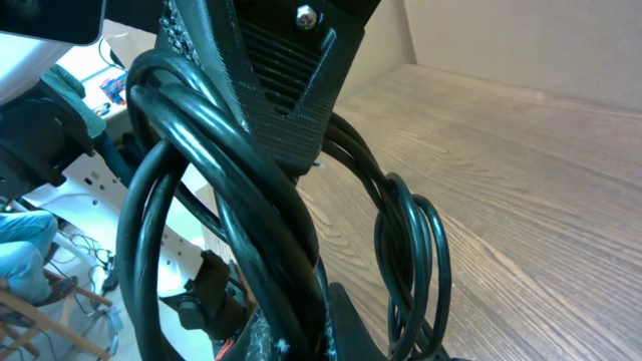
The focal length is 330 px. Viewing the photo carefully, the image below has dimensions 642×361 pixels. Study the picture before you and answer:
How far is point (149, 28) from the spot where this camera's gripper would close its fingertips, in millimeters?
127

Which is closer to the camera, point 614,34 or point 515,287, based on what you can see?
point 515,287

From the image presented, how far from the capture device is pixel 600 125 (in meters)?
0.568

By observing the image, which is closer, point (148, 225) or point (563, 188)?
point (148, 225)

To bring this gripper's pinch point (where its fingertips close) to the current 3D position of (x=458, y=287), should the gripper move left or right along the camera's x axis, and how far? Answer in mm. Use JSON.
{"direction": "right", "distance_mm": 195}

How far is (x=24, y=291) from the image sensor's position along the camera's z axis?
1.441 metres

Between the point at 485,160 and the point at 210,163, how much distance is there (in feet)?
2.107

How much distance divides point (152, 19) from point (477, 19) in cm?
81.9

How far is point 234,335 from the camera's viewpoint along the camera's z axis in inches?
19.01

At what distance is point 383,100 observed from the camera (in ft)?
3.122

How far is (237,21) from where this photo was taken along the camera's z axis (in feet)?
0.287

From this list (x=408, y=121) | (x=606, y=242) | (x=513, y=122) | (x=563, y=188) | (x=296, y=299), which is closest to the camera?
(x=296, y=299)

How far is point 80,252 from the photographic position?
220.9 cm

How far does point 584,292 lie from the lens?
38.6cm

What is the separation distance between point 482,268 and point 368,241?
0.186m

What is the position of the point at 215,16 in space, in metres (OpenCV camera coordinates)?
(-0.026, -0.042, 0.083)

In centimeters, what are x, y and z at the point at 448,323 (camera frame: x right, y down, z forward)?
(16.9, 18.7, 41.9)

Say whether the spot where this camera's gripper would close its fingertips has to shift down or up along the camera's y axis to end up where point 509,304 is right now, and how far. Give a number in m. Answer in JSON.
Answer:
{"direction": "down", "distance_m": 0.124}

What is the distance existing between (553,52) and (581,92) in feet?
0.313

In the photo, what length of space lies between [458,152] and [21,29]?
0.670 meters

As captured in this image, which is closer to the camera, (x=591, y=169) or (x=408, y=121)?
(x=591, y=169)

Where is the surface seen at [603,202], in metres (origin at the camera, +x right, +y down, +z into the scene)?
(0.408, 0.033, 0.461)

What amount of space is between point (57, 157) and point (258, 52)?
0.321m

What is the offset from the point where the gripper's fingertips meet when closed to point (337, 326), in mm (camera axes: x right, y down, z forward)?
(4, -5, -29)

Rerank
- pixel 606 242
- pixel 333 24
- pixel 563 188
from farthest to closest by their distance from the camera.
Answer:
pixel 563 188 > pixel 606 242 > pixel 333 24

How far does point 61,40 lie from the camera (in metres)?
0.110

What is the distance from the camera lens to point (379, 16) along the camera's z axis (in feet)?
3.227
